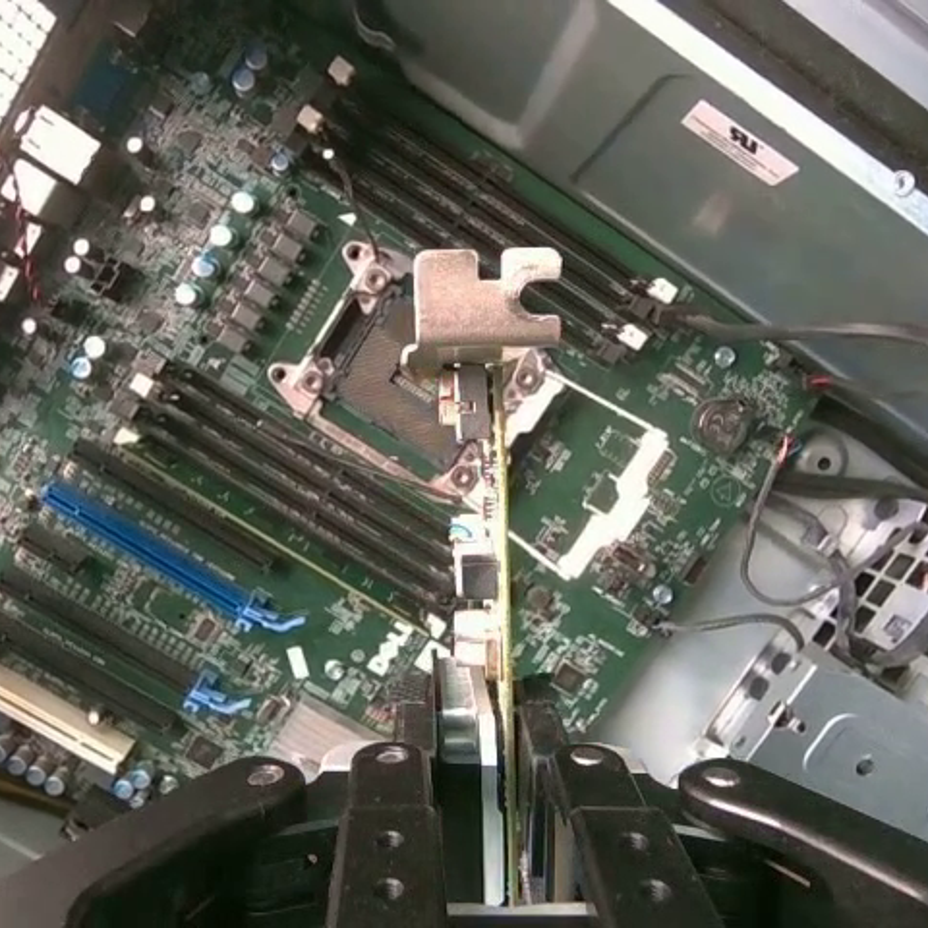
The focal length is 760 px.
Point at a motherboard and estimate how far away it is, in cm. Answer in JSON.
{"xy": [180, 565], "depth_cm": 30.7}
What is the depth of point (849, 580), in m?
0.32
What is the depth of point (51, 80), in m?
0.26
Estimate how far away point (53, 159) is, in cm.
26.2
